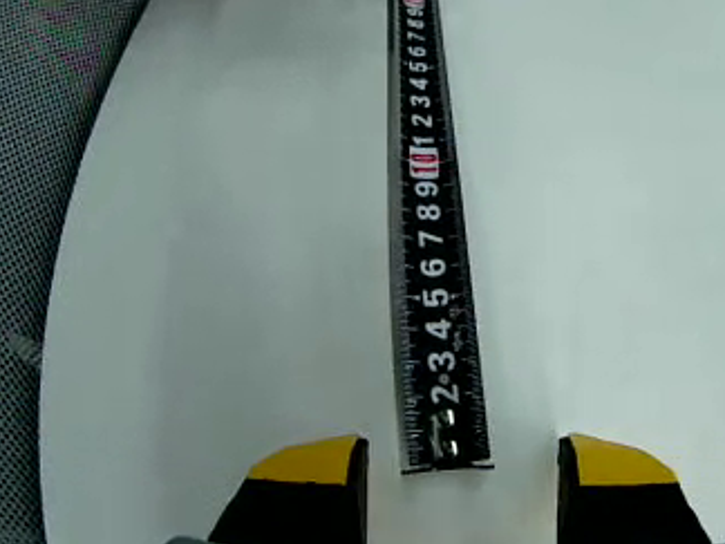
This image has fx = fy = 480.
[request] Pick the nearer of the point at column 77, row 372 and the point at column 672, row 249.
[reply] The point at column 672, row 249.
[request] Next, the distance between the point at column 68, row 272 and the point at column 432, row 144. I need it in inches.
[reply] About 7.2 in.
[request] camera to the point at column 432, row 144 longer than camera to the point at column 104, row 294? True or false?
[reply] False.
[request] camera to the point at column 647, row 10 distance pls
I need it in inches.
[reply] About 6.8 in.
[request] Depth of the point at column 186, row 392 from the viewer? I need it in inches.
[reply] About 6.6 in.
[request] Check: the point at column 68, row 272 nearer than 3.3 in to camera? True or false?
[reply] False.
[request] How far is the point at column 77, row 372 from the point at column 672, row 249? I need it in inches.
[reply] About 9.8 in.
